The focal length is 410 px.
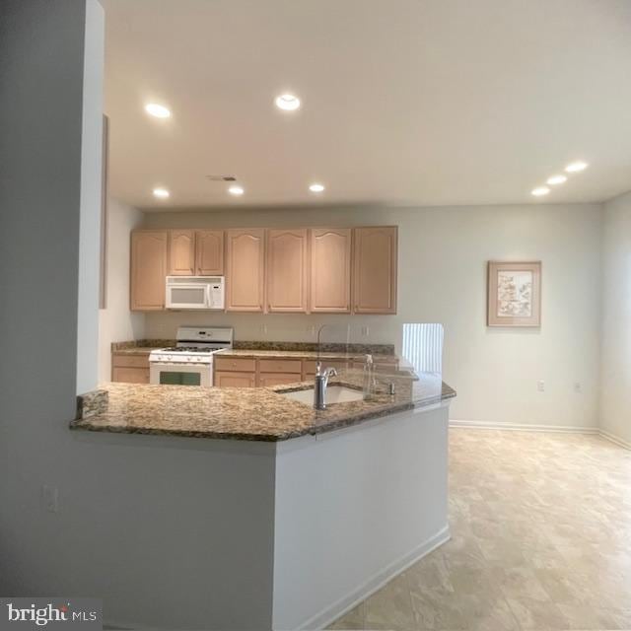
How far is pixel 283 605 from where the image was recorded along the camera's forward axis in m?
1.58

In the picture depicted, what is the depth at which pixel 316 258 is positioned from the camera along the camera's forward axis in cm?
475

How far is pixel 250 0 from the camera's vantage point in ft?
5.50

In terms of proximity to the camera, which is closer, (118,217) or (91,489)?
(91,489)

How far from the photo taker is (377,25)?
1.81m

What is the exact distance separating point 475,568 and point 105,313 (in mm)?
4277

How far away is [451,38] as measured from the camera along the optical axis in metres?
1.89

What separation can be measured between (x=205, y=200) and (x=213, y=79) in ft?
8.85

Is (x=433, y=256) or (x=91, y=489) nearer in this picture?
(x=91, y=489)

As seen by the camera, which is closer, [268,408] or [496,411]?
[268,408]

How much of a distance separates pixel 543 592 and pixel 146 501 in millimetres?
1937

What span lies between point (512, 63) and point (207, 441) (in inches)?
90.6

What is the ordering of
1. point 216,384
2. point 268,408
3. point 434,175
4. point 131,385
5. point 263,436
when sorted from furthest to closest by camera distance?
point 216,384 → point 434,175 → point 131,385 → point 268,408 → point 263,436

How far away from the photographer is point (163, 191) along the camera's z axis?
448 cm

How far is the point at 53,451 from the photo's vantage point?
5.53 feet

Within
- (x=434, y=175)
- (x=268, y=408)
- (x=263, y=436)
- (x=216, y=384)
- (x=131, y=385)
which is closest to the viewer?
(x=263, y=436)

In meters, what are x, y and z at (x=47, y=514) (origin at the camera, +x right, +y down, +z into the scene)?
(-1.10, 0.82, 1.70)

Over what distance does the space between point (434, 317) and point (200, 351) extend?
2851 millimetres

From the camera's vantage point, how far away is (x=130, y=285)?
5078 mm

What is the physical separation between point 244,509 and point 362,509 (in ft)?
2.02

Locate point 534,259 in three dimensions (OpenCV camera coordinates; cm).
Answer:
(259, -66, 486)

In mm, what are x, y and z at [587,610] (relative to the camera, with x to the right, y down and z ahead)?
(1257, 1366, 1904)

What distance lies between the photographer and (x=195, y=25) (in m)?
1.82
